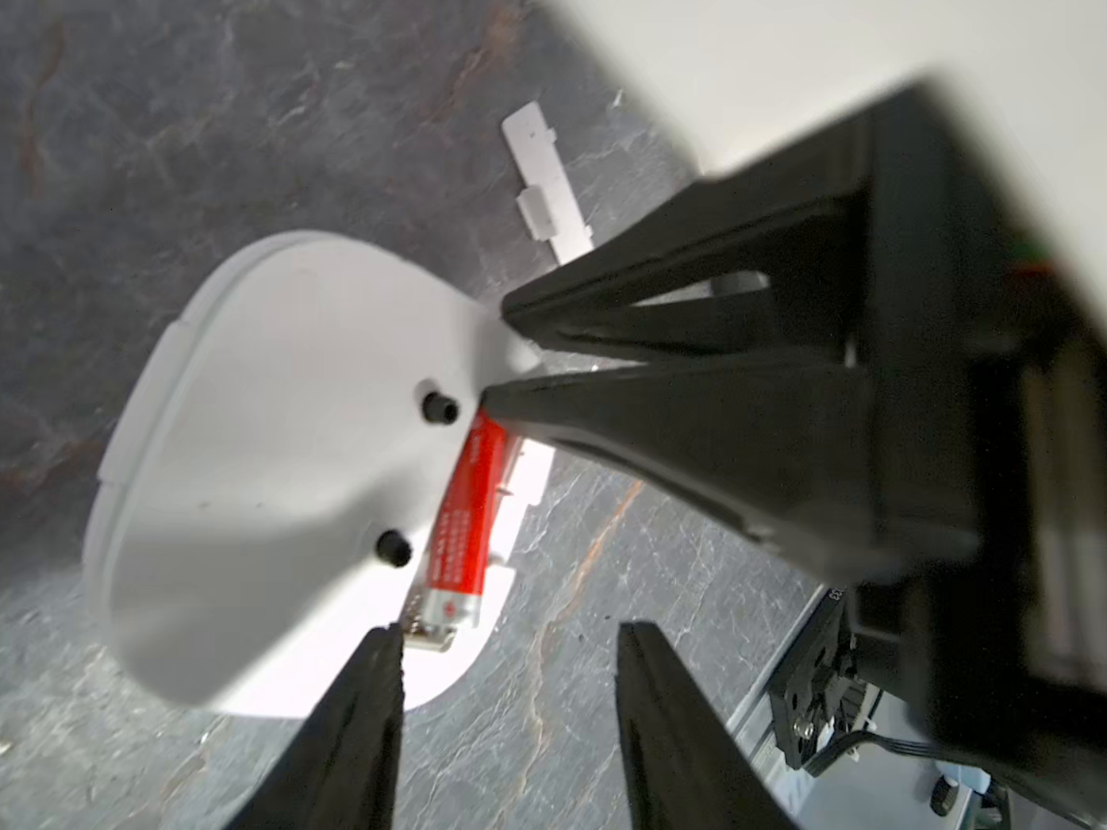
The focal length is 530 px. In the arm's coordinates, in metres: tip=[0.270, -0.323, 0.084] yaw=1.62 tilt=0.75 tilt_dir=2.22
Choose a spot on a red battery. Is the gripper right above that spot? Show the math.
Red battery: at (465, 519)
Where the gripper would land: (425, 597)
Offset right in the picture ≈ 0.010 m
Offset up in the picture ≈ 0.015 m
Picture right, in the arm's axes = (cos(yaw), sin(yaw)) = (cos(1.62), sin(1.62)) = (-0.049, 0.999)
Picture up, in the arm's axes = (-sin(yaw), cos(yaw)) = (-0.999, -0.049)
Move = offset right × picture right + offset up × picture up = 0.010 × (-0.049, 0.999) + 0.015 × (-0.999, -0.049) = (-0.015, 0.009) m
Target = tip + move = (0.270, -0.323) + (-0.015, 0.009) = (0.255, -0.314) m
Length of the move = √((-0.015)² + 0.009²) = 0.017 m
Lined up (within 0.02 m)? 0.017 < 0.02, so yes
